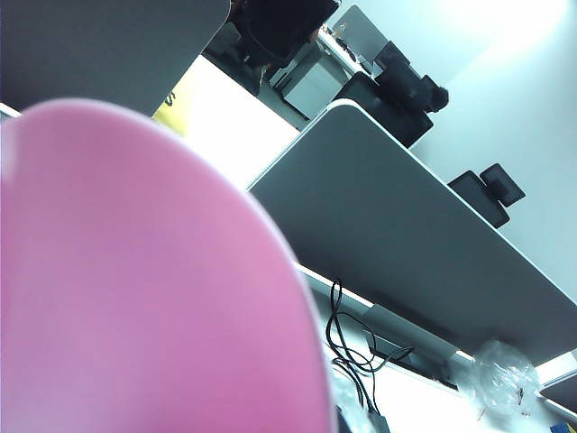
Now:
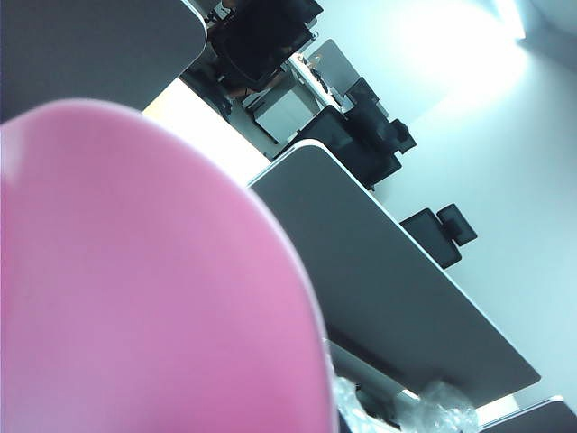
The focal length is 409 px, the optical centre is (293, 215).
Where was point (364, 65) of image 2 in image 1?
[392, 29]
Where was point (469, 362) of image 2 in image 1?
[525, 319]
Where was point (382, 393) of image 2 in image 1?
[436, 355]
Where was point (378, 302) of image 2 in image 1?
[425, 263]
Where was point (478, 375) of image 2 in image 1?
[535, 333]
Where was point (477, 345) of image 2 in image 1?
[533, 302]
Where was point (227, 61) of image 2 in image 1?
[252, 41]
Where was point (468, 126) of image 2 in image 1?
[508, 80]
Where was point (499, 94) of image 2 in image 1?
[540, 42]
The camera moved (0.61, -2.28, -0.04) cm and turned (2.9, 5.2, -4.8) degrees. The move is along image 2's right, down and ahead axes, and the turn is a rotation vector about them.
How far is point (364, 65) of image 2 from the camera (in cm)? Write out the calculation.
Match in image 1: (392, 29)
Lens distortion: small
Corrected for the turn = (392, 29) rotated by (-2.9, -5.2, 4.8) degrees = (366, 64)
Shift in x = 366 - 364 = 2 px, too small to triangulate
Depth by eye ≈ 406.7 cm
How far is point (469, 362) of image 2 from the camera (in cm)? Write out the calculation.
Match in image 1: (525, 319)
Lens distortion: small
Corrected for the turn = (525, 319) rotated by (-2.9, -5.2, 4.8) degrees = (471, 353)
Shift in y = 353 - 362 = -9 px, too small to triangulate
Depth by eye ≈ 113.2 cm
